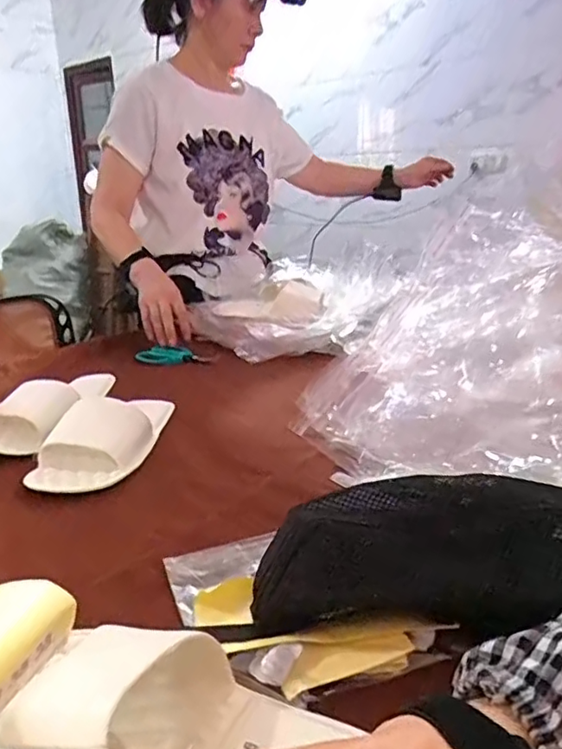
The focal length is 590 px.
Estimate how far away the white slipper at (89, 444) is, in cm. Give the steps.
Edges: (24, 484), (174, 405)
Actual size across the view ≈ 19.2 cm
Size in the image = √((174 - 24)² + (484 - 405)²) = 170 px
Depth = focal length · actual size / size in the image = 590 · 19.2 / 170 = 66.6 cm
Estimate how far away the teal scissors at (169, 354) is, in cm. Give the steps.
Edges: (134, 358), (213, 358)
Actual size across the view ≈ 13.3 cm
Size in the image = 213 - 134 = 79 px
Depth = focal length · actual size / size in the image = 590 · 13.3 / 79 = 99.3 cm
